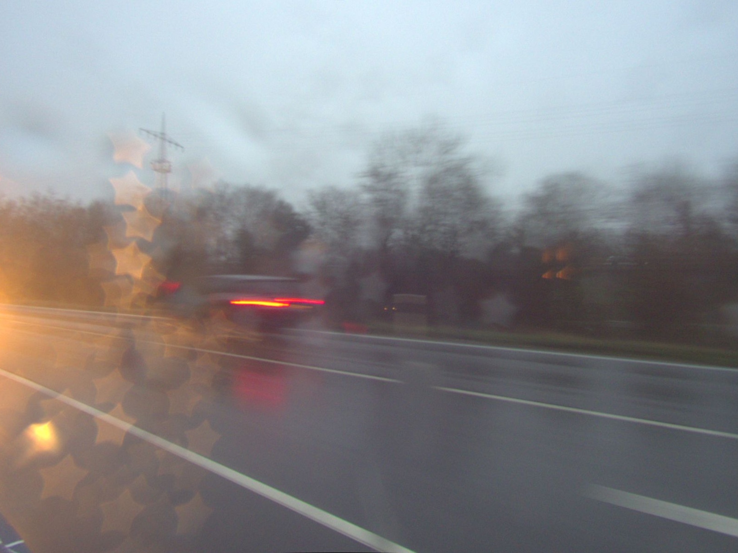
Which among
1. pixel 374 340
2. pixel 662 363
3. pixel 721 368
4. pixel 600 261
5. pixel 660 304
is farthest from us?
pixel 600 261

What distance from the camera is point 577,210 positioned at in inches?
742

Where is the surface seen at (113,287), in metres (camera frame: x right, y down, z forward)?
(-21.71, 0.93, 37.88)

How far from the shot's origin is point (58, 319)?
16921 mm

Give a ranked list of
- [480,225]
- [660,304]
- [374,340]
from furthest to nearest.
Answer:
[480,225]
[660,304]
[374,340]

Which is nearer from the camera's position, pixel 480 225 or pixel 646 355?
pixel 646 355

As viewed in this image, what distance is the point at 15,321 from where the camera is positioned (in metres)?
16.3

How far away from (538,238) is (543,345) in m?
8.28

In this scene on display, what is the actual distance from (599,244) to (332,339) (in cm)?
1305

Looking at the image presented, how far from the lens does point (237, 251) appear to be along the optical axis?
31689 millimetres

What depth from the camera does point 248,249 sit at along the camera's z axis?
103ft

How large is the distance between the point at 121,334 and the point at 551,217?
16880mm

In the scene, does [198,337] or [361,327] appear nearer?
[198,337]

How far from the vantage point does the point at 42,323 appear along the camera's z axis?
50.2 feet

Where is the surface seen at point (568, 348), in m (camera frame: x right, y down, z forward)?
(3.73, 1.31, 8.89)

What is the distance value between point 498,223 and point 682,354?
13.3 meters

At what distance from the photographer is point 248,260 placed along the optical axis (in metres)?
31.5

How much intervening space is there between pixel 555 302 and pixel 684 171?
358 inches

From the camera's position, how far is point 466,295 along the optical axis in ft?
66.5

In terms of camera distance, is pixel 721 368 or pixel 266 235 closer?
pixel 721 368

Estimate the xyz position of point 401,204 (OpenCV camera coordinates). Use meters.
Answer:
(1.90, -4.14, 27.24)

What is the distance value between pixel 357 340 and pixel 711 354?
21.4 ft

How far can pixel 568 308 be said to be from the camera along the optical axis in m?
16.0
